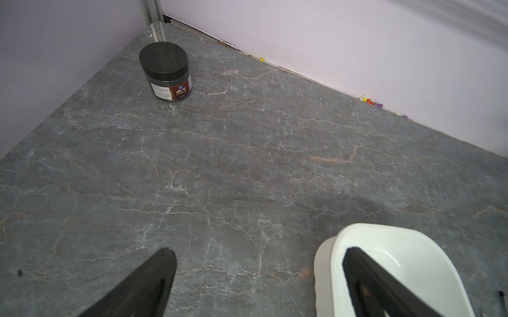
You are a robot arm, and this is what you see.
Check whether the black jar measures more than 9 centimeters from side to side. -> No.
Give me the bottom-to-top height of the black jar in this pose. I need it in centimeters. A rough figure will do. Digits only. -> 6
